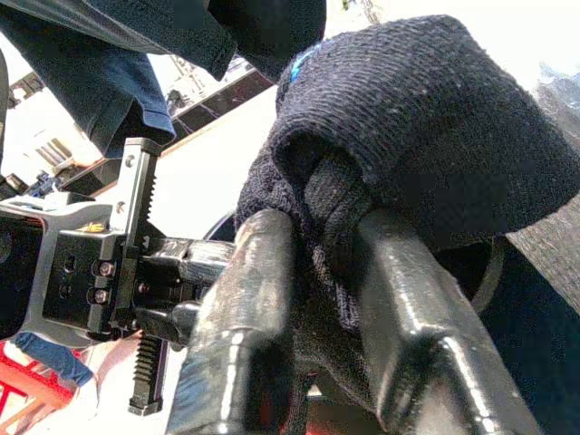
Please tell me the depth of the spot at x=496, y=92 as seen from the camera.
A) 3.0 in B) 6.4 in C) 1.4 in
A

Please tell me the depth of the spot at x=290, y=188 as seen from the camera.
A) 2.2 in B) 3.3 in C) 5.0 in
B

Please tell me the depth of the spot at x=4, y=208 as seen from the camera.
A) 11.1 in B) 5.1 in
B

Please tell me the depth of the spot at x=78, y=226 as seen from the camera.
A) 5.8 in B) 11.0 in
A

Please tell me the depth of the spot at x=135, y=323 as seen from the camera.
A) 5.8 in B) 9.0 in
A

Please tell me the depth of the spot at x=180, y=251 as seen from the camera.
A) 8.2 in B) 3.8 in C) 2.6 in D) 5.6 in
D

